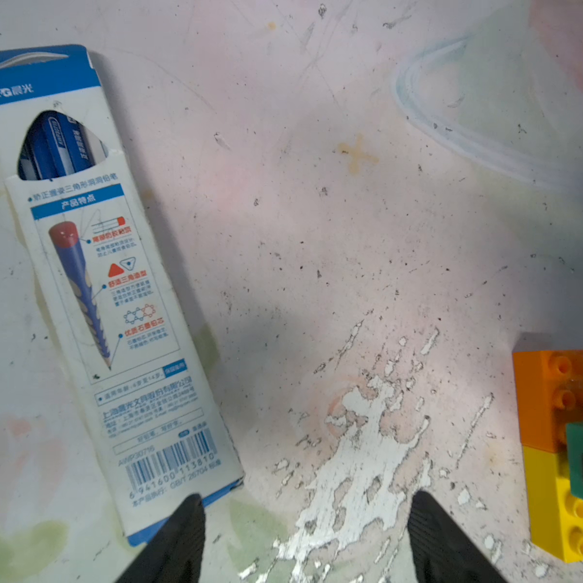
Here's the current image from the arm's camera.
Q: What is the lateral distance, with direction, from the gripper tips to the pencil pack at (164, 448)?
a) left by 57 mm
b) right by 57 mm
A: a
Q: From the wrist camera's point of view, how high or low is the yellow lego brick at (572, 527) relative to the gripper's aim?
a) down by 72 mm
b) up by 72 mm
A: a
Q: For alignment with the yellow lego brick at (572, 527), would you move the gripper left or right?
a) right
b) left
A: a
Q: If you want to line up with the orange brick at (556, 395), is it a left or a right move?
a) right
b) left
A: a
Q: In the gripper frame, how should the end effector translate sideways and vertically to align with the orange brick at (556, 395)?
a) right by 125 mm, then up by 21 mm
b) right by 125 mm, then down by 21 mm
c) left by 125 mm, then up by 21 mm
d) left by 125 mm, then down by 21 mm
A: b
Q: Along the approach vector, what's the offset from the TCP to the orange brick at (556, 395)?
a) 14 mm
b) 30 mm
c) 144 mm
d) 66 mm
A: d
